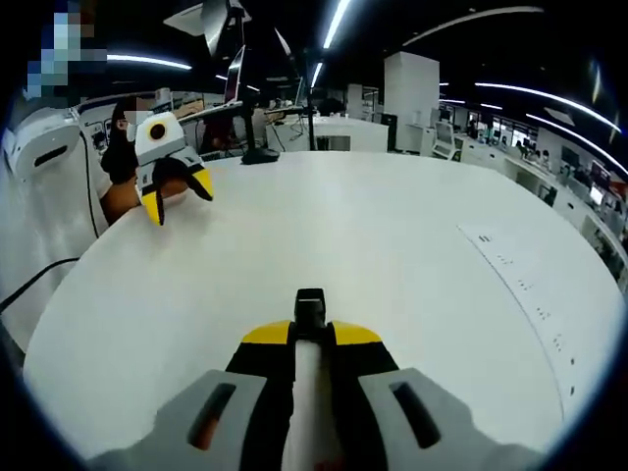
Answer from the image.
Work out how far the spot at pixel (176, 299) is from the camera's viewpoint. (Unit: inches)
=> Approximately 5.7 inches.
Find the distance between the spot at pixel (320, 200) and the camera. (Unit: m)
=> The camera is 0.305 meters from the spot at pixel (320, 200).
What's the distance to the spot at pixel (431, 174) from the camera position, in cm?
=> 43.3 centimeters from the camera.
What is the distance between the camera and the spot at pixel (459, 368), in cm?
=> It's roughly 9.4 centimeters from the lens.
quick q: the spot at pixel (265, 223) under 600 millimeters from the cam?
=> yes
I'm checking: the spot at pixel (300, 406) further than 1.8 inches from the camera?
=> yes
